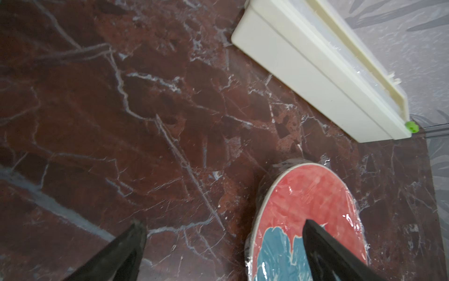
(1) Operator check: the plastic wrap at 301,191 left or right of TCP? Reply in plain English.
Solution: I'd say right.
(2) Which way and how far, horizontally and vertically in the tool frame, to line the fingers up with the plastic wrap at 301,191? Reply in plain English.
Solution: It's 10.8 centimeters right and 7.0 centimeters down in the gripper's frame.
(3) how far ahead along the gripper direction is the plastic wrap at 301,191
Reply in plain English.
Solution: I'd say 10.1 centimeters.
